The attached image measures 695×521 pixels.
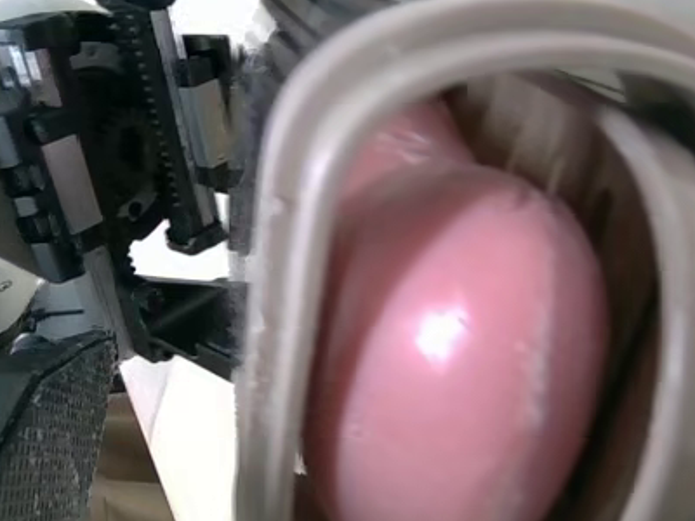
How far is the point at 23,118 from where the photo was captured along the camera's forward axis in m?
0.117

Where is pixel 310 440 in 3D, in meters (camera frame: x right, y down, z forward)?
(-0.004, 0.017, 0.064)

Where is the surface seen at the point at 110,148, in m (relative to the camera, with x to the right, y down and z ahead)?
(-0.047, -0.022, 0.133)

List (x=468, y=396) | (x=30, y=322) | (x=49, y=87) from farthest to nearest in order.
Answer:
(x=30, y=322) → (x=49, y=87) → (x=468, y=396)

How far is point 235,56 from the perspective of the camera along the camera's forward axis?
14.2cm

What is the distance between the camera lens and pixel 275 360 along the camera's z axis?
0.198ft

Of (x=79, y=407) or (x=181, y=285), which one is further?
(x=181, y=285)

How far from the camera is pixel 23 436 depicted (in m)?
0.064

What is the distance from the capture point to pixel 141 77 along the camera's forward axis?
0.130 metres

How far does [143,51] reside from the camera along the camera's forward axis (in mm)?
127

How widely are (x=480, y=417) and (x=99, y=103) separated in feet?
0.343

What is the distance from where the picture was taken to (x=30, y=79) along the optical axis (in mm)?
120

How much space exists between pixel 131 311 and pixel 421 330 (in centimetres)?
9.9

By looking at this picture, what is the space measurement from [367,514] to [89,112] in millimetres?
100

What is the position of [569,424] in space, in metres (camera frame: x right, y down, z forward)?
(0.019, 0.014, 0.059)

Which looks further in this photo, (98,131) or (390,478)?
(98,131)

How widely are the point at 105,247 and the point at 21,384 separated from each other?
6.9 centimetres

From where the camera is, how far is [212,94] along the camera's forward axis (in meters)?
0.137

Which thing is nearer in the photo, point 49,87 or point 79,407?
point 79,407

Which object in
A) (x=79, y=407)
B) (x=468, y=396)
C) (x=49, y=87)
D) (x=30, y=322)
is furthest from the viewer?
(x=30, y=322)

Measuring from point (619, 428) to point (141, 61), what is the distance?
0.345ft

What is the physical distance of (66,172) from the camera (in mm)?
124
